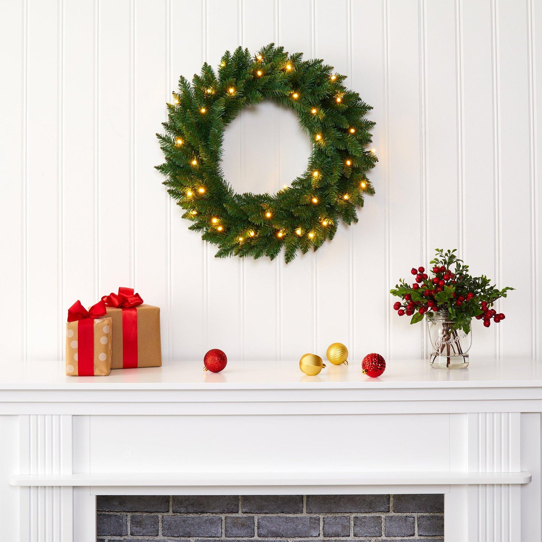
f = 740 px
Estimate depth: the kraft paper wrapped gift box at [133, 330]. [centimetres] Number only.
194
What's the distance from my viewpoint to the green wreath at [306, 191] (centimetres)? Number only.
203
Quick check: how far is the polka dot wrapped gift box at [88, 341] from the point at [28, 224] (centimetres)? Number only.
46
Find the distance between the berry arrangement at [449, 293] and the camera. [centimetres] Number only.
186
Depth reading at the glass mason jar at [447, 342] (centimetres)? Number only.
194
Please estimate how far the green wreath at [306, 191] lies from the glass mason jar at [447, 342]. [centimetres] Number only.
55
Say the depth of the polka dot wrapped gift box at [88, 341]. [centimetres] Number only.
184
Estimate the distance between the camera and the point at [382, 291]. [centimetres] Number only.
210
